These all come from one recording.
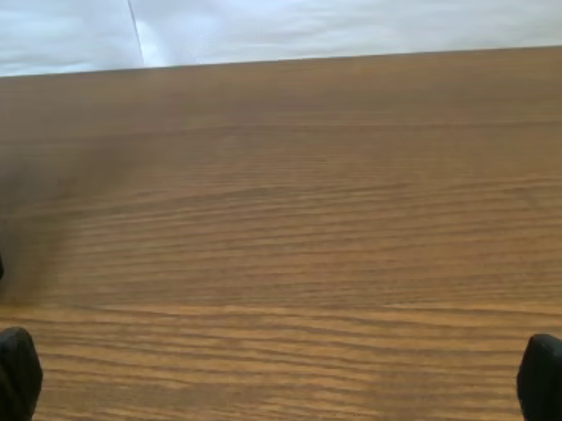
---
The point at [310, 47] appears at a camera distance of 23.5 inches.
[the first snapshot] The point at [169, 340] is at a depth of 11.4 inches.
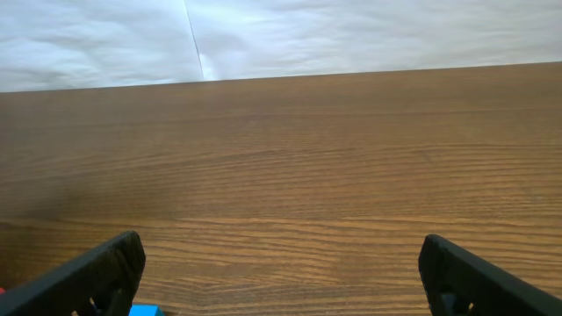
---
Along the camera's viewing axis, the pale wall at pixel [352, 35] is 21.6 inches out.
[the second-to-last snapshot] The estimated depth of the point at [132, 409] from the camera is 10.1 inches.
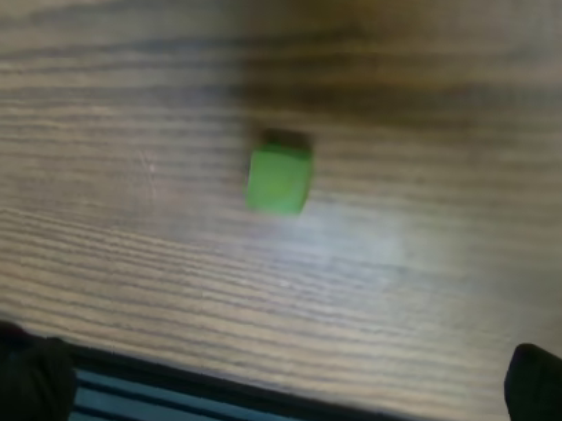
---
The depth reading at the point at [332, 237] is 9.2 inches.
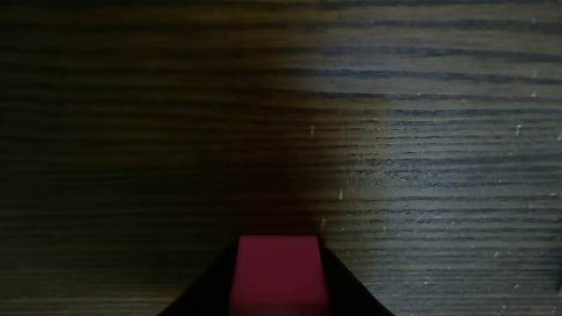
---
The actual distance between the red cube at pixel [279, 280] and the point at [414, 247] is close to 2.0 inches.
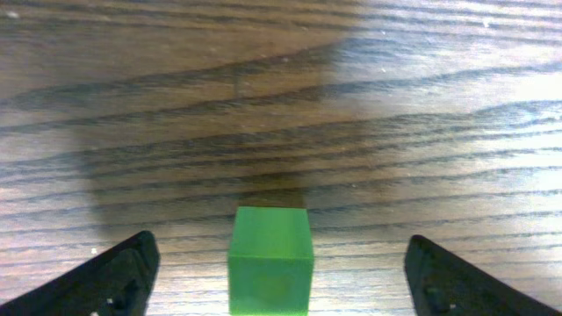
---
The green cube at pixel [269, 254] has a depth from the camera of 3.3 inches.
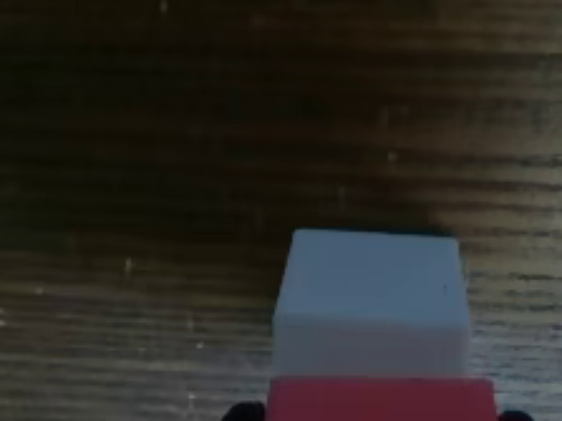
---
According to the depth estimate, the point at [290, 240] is 5.2 inches from the camera.
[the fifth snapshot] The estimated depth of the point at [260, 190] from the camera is 4.1 inches.
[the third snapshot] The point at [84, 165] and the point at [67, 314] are 3.9 inches apart.
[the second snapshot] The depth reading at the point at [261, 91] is 22.0 inches.
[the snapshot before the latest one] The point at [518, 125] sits 3.8 inches from the camera.
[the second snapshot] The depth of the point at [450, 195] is 12.1 inches.
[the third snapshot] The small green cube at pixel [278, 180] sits 7.9 inches from the camera.
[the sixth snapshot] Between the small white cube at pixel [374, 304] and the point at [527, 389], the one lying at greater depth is the point at [527, 389].
